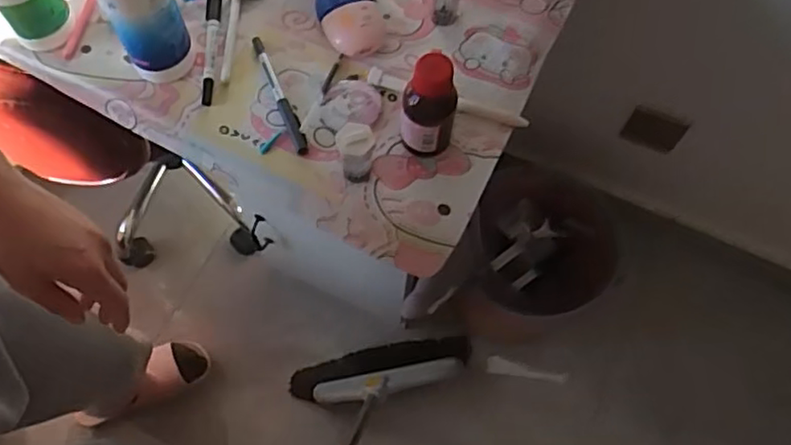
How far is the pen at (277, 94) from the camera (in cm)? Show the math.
Opposite edges: (253, 38), (306, 154)
Physical size parallel to the image plane ≈ 11.8 cm
Size in pixels = √((306 − 253)² + (154 − 38)²) = 128 px
Focal length ≈ 640 px
Distance = focal length × physical size / size in pixels = 640 × 11.8 / 128 = 59.0 cm
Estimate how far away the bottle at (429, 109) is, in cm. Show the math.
Opposite edges: (434, 50), (425, 156)
Physical size parallel to the image plane ≈ 8.6 cm
Size in pixels = √((434 − 425)² + (156 − 50)²) = 106 px
Distance = focal length × physical size / size in pixels = 640 × 8.6 / 106 = 51.9 cm
